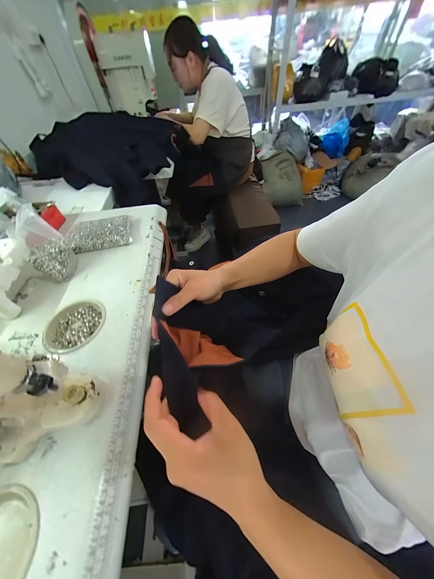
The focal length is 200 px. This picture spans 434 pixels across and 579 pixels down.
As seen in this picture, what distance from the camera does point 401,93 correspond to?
160.5 centimetres

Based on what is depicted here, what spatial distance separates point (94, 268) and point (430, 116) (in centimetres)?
287.7

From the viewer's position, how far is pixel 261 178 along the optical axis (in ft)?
5.50

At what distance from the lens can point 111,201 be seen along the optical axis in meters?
0.77

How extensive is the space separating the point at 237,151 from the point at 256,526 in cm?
141.8

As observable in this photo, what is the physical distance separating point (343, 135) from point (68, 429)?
275.4 centimetres

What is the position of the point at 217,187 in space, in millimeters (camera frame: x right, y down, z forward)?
(2, -630, 1201)

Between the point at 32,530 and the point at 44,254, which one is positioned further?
the point at 44,254

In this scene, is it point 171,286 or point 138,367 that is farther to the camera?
point 138,367

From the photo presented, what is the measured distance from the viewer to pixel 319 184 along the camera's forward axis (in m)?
1.87

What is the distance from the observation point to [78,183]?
795 millimetres

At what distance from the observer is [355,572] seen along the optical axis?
0.585 feet

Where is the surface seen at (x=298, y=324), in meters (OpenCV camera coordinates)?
(0.178, 0.077, 0.424)

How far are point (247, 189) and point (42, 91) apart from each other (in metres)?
1.58

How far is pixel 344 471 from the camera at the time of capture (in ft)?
1.03

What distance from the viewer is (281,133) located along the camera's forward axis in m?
1.71

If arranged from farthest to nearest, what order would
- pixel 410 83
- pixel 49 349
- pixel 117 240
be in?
1. pixel 410 83
2. pixel 117 240
3. pixel 49 349

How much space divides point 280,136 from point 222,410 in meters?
2.19

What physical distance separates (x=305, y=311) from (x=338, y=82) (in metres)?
2.20

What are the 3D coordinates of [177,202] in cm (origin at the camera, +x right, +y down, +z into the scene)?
(-31.1, -67.5, 152.3)

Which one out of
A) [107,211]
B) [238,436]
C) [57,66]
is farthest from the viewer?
[57,66]

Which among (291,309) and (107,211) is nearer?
(291,309)

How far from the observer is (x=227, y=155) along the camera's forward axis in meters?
1.14
